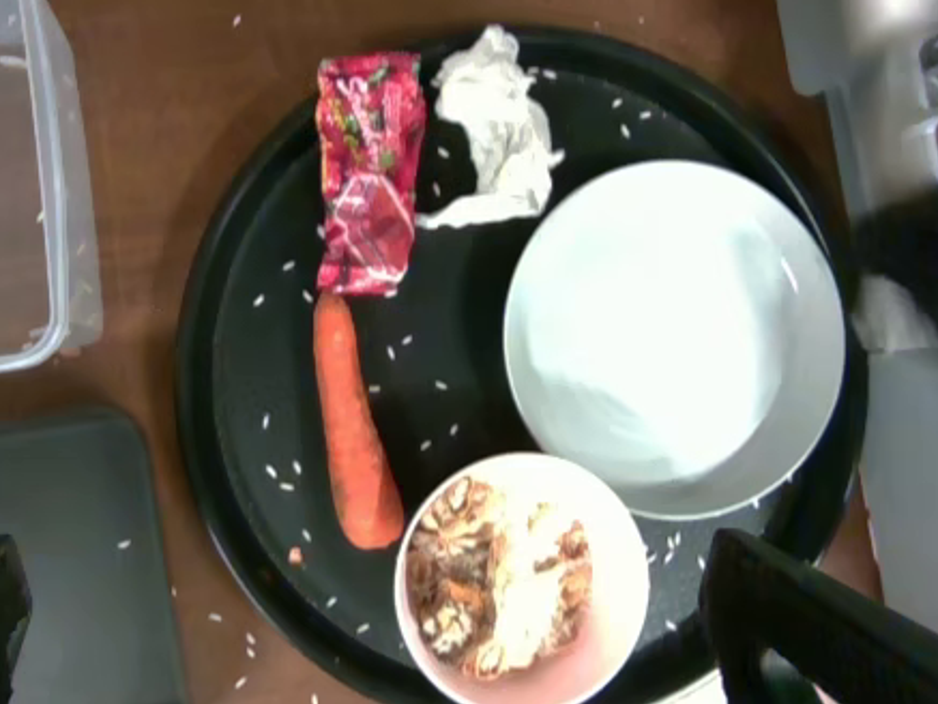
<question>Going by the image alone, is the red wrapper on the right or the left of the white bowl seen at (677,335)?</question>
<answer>Left</answer>
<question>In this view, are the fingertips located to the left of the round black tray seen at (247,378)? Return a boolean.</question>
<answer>False</answer>
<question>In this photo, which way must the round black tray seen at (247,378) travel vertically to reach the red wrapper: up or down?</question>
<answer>Up</answer>
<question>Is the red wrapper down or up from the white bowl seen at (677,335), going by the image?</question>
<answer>Up</answer>
